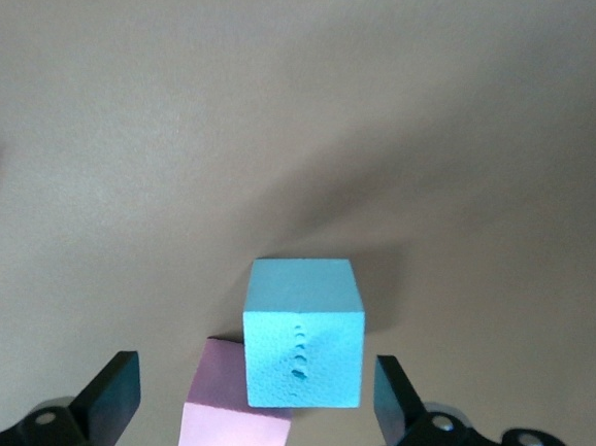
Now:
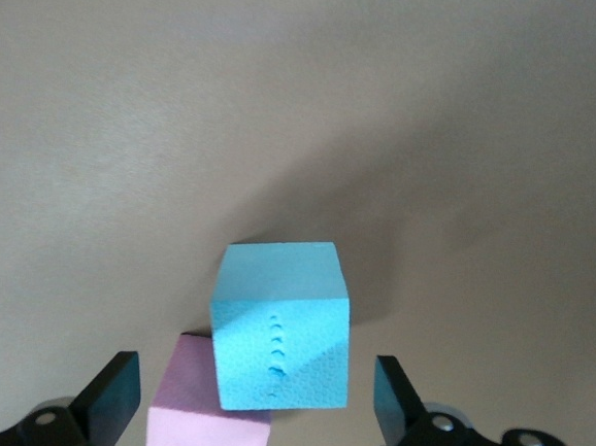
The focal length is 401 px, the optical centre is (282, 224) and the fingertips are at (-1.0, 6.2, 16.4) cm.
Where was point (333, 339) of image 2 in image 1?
[349, 347]
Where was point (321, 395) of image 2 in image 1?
[336, 395]
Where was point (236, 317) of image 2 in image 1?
[265, 326]
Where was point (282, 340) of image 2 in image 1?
[304, 347]
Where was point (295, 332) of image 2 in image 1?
[316, 340]
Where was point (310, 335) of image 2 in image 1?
[329, 343]
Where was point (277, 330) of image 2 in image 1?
[301, 338]
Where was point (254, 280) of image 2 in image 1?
[280, 293]
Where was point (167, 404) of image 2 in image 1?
[199, 400]
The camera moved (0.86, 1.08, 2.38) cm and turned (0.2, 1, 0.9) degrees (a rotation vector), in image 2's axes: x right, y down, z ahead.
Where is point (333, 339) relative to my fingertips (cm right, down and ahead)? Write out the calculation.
In image 1: (349, 347)
Lens distortion: small
With the camera's turn undone = (349, 347) rotated by (-0.2, -1, -0.9) degrees = (344, 347)
Disparity in x = 344 − 333 = 11 px
Pixels from centre = 344 − 282 = 62 px
Depth = (focal length × move right − pixels from centre × move ahead) / disparity = (401 × 0.86 − 62 × 2.38) / 11 = (344.86 − 147.56) / 11 = 197.3 / 11 = 17.9 cm
Right of the camera = (x − centre x) × depth / focal length = (333 − 282) × 17.9 / 401 = 2.3 cm
Down from the camera = (y − centre y) × depth / focal length = (339 − 224) × 17.9 / 401 = 5.1 cm
From the fingertips = (right, down, depth) − fingertips = (2.3, 5.1, 17.9) − (-1.0, 6.2, 16.4) = (3.3, -1.1, 1.5) cm
Would the fingertips close on that exact spot? no
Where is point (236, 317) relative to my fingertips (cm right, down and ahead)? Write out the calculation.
In image 1: (265, 326)
Lens distortion: small
With the camera's turn undone = (265, 326) rotated by (-0.2, -1, -0.9) degrees = (260, 328)
Disparity in x = 260 − 236 = 24 px
Pixels from centre = 260 − 282 = -22 px
Depth = (focal length × move right − pixels from centre × move ahead) / disparity = (401 × 0.86 − (-22) × 2.38) / 24 = (344.86 − (-52.36)) / 24 = 397.22 / 24 = 16.6 cm
Right of the camera = (x − centre x) × depth / focal length = (236 − 282) × 16.6 / 401 = -1.9 cm
Down from the camera = (y − centre y) × depth / focal length = (317 − 224) × 16.6 / 401 = 3.8 cm
From the fingertips = (right, down, depth) − fingertips = (-1.9, 3.8, 16.6) − (-1.0, 6.2, 16.4) = (-0.9, -2.4, 0.2) cm
Would the fingertips close on that exact spot? no
